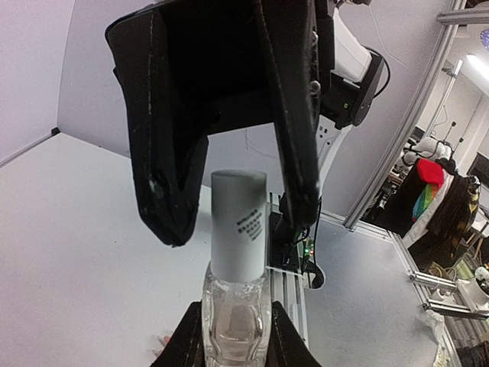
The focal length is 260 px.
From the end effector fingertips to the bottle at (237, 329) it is 0.028 metres.
